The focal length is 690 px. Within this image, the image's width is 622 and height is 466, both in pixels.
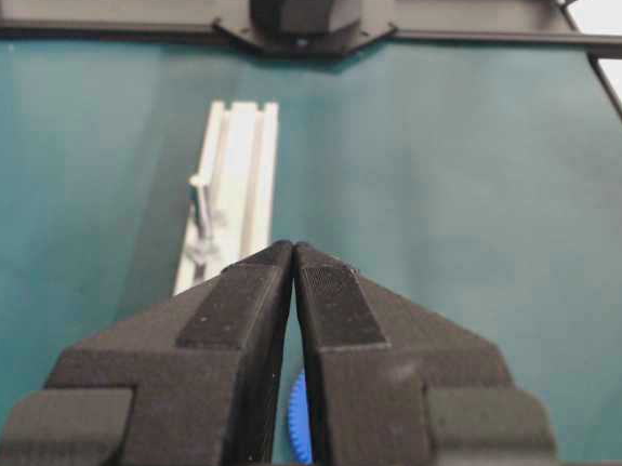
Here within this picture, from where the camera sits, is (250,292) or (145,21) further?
(145,21)

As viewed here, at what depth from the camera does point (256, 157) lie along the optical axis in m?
0.589

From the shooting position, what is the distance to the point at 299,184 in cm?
58.5

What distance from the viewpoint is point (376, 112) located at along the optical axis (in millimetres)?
672

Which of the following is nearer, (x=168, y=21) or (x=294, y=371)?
(x=294, y=371)

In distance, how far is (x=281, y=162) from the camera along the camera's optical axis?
605 mm

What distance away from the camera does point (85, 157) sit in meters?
0.608

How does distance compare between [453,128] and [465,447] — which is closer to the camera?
[465,447]

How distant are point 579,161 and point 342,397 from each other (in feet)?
1.957

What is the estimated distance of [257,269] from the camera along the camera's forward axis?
13.8cm

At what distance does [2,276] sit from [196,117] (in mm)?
240

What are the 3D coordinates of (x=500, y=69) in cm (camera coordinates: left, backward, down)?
(-20.5, -74.3, -17.7)

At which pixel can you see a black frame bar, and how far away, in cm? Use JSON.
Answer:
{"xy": [119, 9], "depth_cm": 79.8}

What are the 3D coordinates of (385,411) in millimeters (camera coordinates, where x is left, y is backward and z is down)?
(-10, -88, 23)

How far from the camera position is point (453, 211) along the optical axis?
22.42 inches

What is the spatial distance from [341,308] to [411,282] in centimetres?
40.5

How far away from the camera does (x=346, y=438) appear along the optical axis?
8.8 centimetres

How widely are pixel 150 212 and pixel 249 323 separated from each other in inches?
18.34
